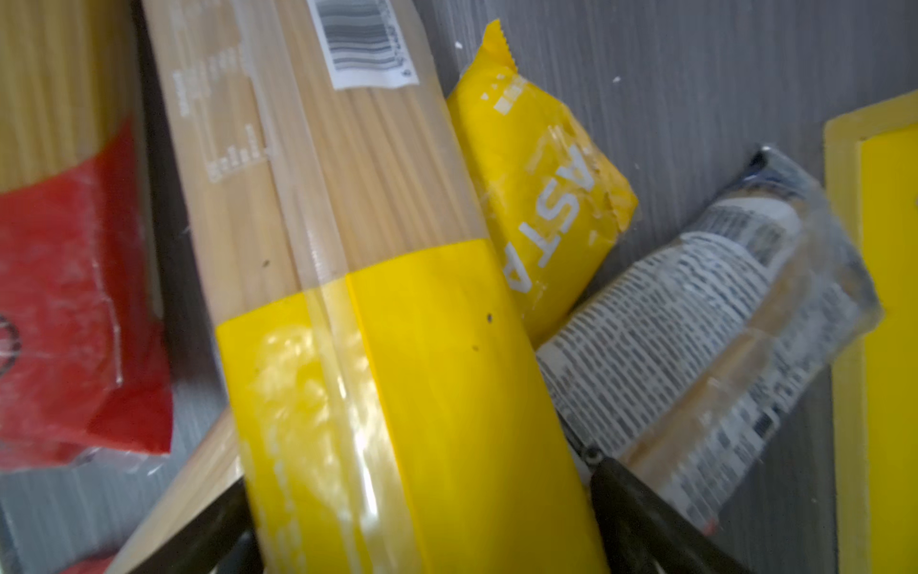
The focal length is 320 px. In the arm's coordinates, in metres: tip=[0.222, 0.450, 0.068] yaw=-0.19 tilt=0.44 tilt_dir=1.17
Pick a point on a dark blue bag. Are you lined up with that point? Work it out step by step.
Dark blue bag: at (696, 323)
Where the gripper would land: (435, 472)
Error right in the image ~ 0.089 m
Error up in the image ~ 0.039 m
Image right, in the arm's axes = (cos(yaw), sin(yaw)) = (cos(-0.19), sin(-0.19)) = (0.982, -0.189)
Image up, in the arm's axes = (-sin(yaw), cos(yaw)) = (0.189, 0.982)
Move = error right * image right + error up * image up = 0.089 * (0.982, -0.189) + 0.039 * (0.189, 0.982) = (0.095, 0.021) m
Goal = tip + move = (0.222, 0.450) + (0.095, 0.021) = (0.317, 0.471) m
Length of the move = sqrt(0.095**2 + 0.021**2) = 0.097 m
Lined up (within 0.02 m)? 0.097 >= 0.02, so no
